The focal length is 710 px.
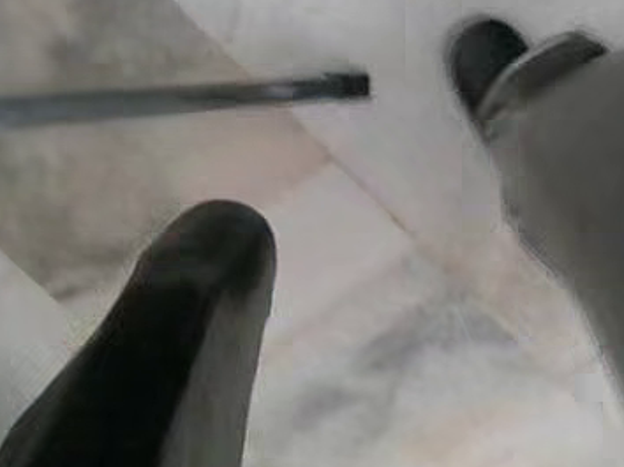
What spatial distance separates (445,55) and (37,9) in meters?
0.342

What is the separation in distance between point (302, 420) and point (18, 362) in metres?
0.283

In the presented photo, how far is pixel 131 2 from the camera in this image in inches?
23.37

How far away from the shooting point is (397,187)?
23.41 inches

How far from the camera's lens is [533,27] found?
0.529m

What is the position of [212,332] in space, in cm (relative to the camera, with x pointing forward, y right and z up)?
(7.4, -1.0, -1.0)

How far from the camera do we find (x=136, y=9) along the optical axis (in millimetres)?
595

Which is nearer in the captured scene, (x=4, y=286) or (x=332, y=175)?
(x=332, y=175)

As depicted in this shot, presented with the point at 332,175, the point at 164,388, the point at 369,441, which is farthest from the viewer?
the point at 369,441

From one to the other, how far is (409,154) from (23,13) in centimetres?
34.5

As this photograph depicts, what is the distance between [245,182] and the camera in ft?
2.035

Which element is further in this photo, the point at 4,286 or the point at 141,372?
the point at 4,286

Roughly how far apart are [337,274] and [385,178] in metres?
0.098

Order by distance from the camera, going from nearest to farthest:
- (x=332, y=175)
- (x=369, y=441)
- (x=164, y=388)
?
(x=164, y=388)
(x=332, y=175)
(x=369, y=441)

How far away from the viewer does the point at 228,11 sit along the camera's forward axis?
1.901 ft

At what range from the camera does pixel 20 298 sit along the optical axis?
705mm

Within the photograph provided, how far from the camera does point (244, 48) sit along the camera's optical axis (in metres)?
0.586

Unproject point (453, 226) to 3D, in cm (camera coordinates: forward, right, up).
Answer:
(59.4, 12.2, 0.6)

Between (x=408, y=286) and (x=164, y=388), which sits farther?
(x=408, y=286)

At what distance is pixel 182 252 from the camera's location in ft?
0.282

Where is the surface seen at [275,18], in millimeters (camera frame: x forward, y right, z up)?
(573, -28, 175)

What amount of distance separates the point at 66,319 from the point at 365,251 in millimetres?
297

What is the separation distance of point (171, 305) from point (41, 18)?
608 millimetres
